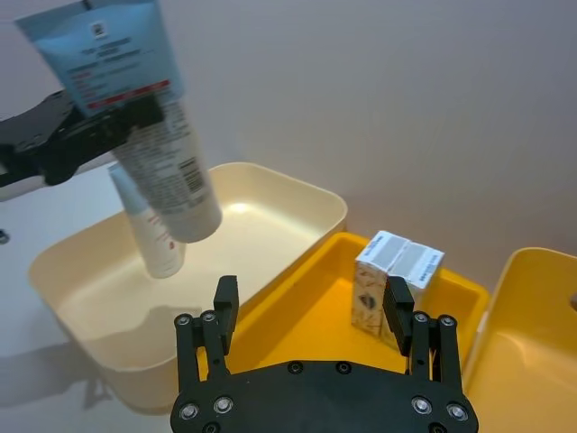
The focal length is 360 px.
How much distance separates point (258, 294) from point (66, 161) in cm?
20.8

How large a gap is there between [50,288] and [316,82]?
41.5 cm

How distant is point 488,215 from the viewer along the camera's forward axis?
1.234 ft

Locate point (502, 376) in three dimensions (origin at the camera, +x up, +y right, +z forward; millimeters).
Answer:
(-162, 215, 354)

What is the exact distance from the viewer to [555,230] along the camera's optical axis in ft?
1.115

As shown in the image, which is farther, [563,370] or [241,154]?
[241,154]

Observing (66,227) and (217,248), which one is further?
(66,227)

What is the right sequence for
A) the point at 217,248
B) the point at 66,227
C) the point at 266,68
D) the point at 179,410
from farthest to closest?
the point at 66,227 > the point at 217,248 > the point at 266,68 > the point at 179,410

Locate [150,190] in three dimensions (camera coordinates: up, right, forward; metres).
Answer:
(0.019, -0.104, 0.263)

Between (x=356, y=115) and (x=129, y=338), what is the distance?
0.374 meters

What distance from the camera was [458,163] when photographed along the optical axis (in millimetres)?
373

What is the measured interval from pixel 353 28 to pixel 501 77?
158 millimetres

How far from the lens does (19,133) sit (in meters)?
0.205

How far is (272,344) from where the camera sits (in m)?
0.379

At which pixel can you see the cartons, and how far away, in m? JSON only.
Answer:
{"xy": [374, 280], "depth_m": 0.348}

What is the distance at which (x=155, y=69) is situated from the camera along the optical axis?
8.50 inches

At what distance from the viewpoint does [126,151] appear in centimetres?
23.8

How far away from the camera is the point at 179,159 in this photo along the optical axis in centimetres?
25.2
